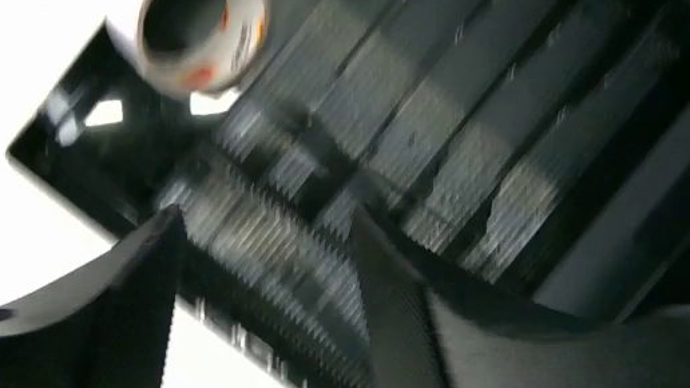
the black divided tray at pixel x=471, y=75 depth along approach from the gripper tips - 17 cm
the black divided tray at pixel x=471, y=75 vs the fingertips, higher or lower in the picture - higher
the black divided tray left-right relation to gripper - right
